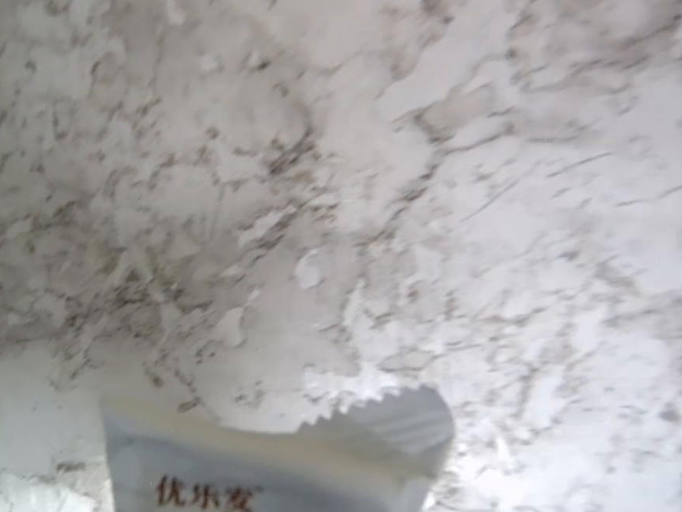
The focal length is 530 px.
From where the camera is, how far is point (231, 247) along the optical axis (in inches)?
5.25

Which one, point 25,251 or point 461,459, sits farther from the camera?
point 461,459

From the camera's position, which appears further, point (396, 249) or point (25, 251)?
point (396, 249)

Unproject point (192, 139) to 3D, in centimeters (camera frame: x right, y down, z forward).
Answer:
(-3.8, -2.7, 12.9)

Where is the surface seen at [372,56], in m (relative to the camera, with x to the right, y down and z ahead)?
(0.007, -0.048, 0.139)

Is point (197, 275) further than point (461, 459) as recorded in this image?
No

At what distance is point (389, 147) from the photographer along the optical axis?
5.60 inches

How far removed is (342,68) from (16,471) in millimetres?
130

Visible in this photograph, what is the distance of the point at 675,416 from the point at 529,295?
2.23 inches

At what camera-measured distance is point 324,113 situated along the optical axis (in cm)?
13.7

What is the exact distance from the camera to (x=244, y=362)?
137mm

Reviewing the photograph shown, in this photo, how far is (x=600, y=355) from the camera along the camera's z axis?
0.533ft

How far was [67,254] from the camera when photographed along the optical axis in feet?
0.403

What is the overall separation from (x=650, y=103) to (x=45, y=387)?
0.576 feet

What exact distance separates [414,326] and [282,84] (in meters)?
0.070

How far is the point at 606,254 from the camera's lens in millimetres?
160

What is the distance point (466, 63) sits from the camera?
146mm

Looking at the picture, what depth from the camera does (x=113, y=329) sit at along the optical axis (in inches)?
5.00

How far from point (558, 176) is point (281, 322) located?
3.27 inches

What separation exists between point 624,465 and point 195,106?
0.153 meters

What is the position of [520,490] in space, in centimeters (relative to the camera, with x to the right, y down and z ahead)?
(4.9, 6.2, 16.0)
